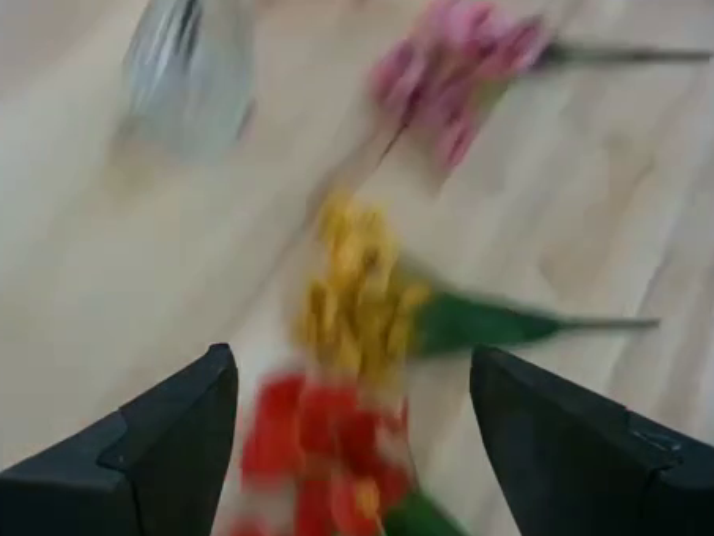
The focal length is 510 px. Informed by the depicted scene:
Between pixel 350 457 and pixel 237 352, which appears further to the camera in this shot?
pixel 237 352

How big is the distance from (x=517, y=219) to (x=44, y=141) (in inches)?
11.88

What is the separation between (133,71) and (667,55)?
0.454 m

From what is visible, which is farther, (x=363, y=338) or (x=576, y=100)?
(x=576, y=100)

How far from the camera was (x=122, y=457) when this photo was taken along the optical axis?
5.8 centimetres

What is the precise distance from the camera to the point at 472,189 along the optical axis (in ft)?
1.182

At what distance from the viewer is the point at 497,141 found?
0.379 meters

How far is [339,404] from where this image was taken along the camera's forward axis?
24.8 centimetres

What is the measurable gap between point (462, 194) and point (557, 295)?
3.85 inches

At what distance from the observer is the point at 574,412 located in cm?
7.6

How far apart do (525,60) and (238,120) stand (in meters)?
0.166

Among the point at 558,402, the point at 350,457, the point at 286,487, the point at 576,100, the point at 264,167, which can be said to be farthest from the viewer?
the point at 576,100

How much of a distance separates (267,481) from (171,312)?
4.02 inches

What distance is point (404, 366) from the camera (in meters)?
0.311

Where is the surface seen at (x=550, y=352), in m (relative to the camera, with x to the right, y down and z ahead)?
(0.130, 0.057, 0.356)

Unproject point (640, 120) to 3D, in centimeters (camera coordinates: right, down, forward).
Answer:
(23.3, -12.2, 44.5)

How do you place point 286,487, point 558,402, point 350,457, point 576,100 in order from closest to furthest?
point 558,402 < point 350,457 < point 286,487 < point 576,100

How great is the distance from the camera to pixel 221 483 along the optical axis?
0.296ft

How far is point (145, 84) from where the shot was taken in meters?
0.250

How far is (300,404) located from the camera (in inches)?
9.78

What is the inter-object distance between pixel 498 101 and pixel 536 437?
1.142ft

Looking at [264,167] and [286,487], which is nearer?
[286,487]

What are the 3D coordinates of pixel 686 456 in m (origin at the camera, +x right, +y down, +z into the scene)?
(0.040, 0.023, 0.065)
